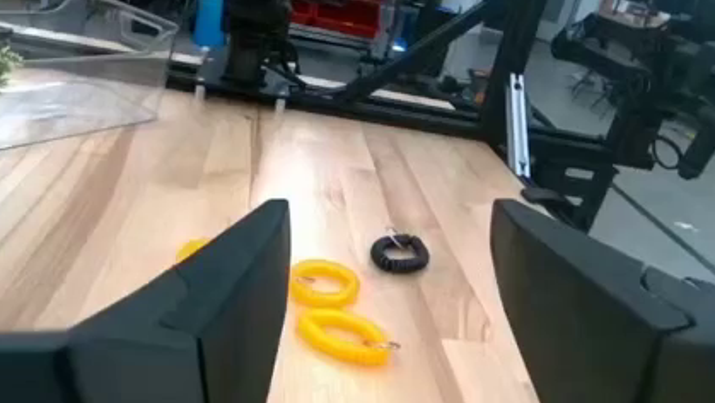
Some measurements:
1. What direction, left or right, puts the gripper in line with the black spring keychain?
right
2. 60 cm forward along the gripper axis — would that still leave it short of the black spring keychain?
no
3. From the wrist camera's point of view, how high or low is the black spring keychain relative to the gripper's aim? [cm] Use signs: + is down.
19.7
